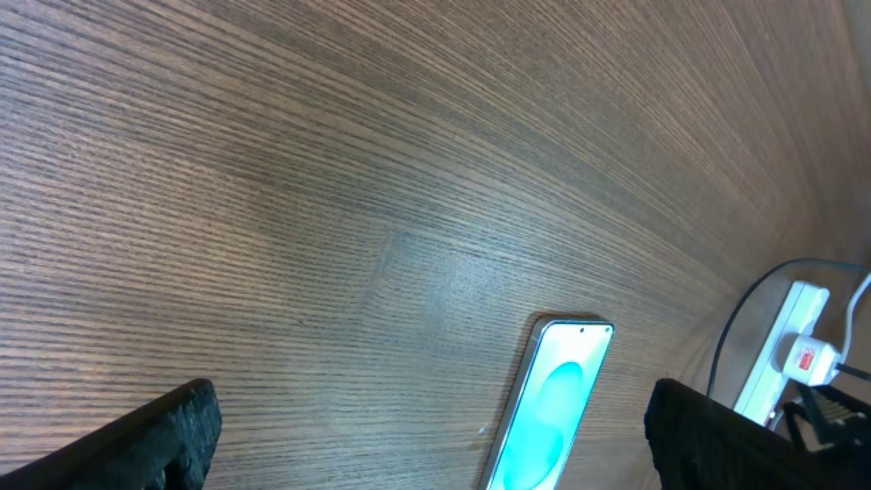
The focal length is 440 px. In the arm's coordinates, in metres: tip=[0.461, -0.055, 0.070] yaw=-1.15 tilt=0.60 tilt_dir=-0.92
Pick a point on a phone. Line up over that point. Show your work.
Phone: pixel (569, 340)
Where the gripper would land: (308, 277)
Error right in the image ≈ 0.144 m
Error up in the image ≈ -0.070 m
Image right, in the arm's axes = (cos(yaw), sin(yaw)) = (cos(-1.15), sin(-1.15)) = (0.408, -0.913)
Image up, in the arm's axes = (-sin(yaw), cos(yaw)) = (0.913, 0.408)
Move = error right × image right + error up × image up = 0.144 × (0.408, -0.913) + (-0.070) × (0.913, 0.408) = (-0.005, -0.160) m
New position = tip + move = (0.461, -0.055) + (-0.005, -0.160) = (0.456, -0.215) m
Distance to move = √((-0.005)² + (-0.160)²) = 0.160 m
Lined up to begin with (within 0.02 m)? 0.160 ≥ 0.02, so no
